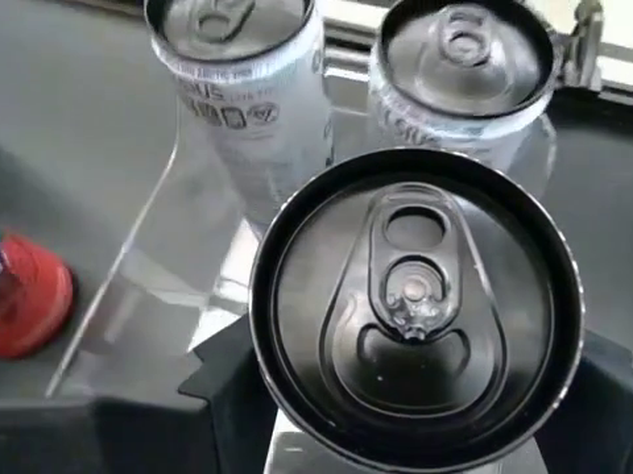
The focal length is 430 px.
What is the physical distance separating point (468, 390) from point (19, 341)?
266 millimetres

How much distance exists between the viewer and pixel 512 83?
122 mm

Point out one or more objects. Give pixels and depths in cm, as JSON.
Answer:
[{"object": "dark grey can", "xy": [417, 310], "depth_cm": 7.0}]

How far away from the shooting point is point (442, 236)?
0.075 m

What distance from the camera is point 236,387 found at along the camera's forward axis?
0.070 m

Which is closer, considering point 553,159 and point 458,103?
point 458,103

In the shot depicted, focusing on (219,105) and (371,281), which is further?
(219,105)

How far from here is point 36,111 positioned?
1.155 feet

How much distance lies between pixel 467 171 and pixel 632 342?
237 millimetres

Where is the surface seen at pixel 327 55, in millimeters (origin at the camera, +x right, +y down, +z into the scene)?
(10, -146, 345)

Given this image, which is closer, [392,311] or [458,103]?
[392,311]

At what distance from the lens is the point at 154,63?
364 millimetres

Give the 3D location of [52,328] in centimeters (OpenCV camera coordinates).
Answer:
(-15.4, 5.4, 26.4)

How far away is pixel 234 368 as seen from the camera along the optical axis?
0.070 metres

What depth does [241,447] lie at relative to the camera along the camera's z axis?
74 millimetres

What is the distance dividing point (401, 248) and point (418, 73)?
0.247 feet

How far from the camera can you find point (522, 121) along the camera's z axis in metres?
0.119

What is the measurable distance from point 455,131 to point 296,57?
0.055 metres
